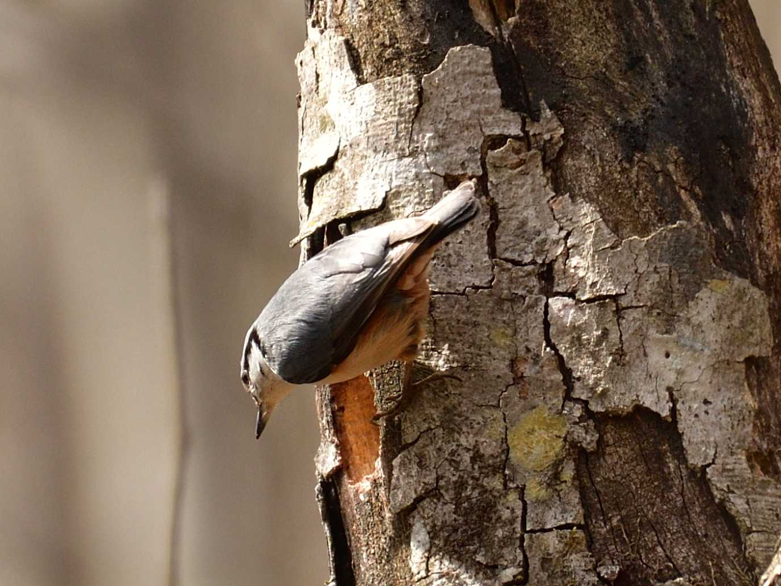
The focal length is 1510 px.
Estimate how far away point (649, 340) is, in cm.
55.7
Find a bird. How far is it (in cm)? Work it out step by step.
Location: (351, 307)
Edges: (251, 395), (475, 197)
Size in pixels = √((475 − 251)² + (395 − 197)²) = 299 px
Physical size ≈ 11.8 cm
Distance = focal length × physical size / size in pixels = 1510 × 11.8 / 299 = 59.6 cm
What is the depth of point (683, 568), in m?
0.533
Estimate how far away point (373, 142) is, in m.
0.588
